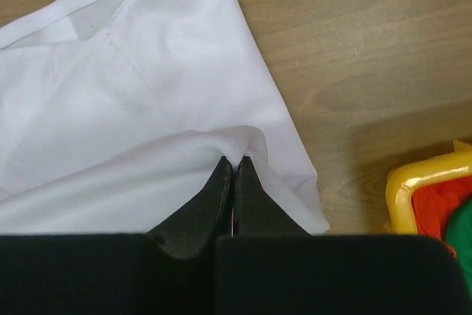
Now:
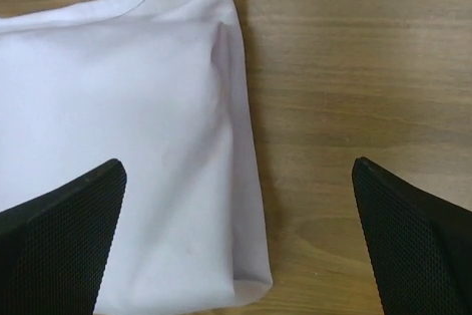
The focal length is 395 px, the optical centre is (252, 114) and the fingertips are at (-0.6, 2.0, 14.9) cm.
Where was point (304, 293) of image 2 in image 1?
[335, 156]
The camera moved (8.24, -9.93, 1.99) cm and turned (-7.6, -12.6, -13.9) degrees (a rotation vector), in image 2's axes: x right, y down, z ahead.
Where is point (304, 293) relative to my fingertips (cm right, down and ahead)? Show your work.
Same point in image 1: (335, 156)
Lens distortion: small
Without the rotation = (335, 156) rotated by (7.6, 12.6, 13.9) degrees = (422, 136)
Parallax in y = 136 - 293 = -157 px
Pixels from centre = 136 - 114 = 22 px
Depth = (focal length × move down - pixels from centre × move ahead) / parallax = (395 × (-9.93) - 22 × 1.99) / (-157) = (-3922.35 - 43.78) / (-157) = -3966.13 / (-157) = 25.3 cm
Right of the camera = (x - centre x) × depth / focal length = (304 - 252) × 25.3 / 395 = 3.3 cm
Down from the camera = (y - centre y) × depth / focal length = (293 - 114) × 25.3 / 395 = 11.5 cm
From the fingertips = (right, down, depth) - fingertips = (3.3, 11.5, 25.3) - (-0.6, 2.0, 14.9) = (3.9, 9.5, 10.4) cm
Would the fingertips close on that exact spot? no
